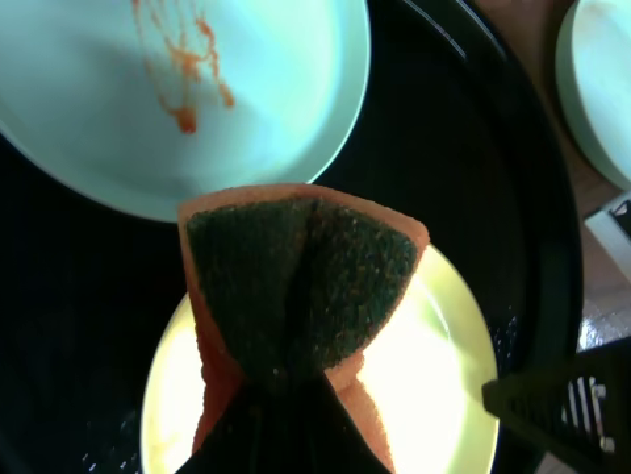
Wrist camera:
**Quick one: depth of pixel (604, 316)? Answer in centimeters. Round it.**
32 centimeters

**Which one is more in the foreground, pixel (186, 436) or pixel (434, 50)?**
Pixel (186, 436)

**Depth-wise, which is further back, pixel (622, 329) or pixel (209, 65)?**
Pixel (622, 329)

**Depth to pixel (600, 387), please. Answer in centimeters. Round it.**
19 centimeters

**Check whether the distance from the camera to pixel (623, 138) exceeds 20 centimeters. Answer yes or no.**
Yes

